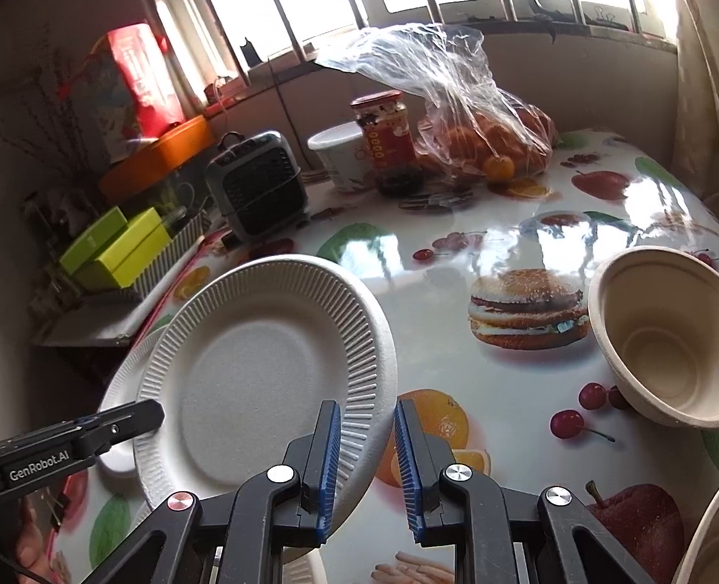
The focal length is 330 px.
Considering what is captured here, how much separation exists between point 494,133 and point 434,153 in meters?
0.085

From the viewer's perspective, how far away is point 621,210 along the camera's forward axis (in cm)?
26.7

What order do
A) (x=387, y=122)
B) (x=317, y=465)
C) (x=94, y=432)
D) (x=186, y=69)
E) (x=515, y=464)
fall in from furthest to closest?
(x=186, y=69) > (x=387, y=122) > (x=515, y=464) > (x=94, y=432) > (x=317, y=465)

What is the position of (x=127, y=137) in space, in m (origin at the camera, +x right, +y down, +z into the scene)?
(-0.490, -0.343, 0.519)

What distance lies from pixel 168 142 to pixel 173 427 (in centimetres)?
59.7

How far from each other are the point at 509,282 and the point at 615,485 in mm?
171

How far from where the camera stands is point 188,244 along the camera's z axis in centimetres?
56.3

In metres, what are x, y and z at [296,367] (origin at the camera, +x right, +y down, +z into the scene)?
(-0.032, 0.038, 0.161)

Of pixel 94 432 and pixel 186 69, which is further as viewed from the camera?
pixel 186 69

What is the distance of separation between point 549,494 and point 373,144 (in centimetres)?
39.6

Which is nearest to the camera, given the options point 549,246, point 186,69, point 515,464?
point 515,464

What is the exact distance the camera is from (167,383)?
18.2cm

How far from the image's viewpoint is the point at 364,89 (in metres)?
0.567

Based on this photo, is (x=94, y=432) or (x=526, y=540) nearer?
(x=526, y=540)

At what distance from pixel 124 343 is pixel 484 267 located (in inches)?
20.13

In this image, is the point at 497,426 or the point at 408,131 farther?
the point at 408,131

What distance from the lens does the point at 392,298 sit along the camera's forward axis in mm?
272

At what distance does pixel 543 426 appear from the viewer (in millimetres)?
153

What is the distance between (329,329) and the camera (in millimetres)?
163

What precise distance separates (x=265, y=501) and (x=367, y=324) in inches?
3.67

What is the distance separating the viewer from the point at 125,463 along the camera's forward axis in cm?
20.8

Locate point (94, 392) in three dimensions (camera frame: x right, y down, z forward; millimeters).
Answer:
(-930, 322, 832)

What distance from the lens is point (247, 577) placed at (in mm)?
40
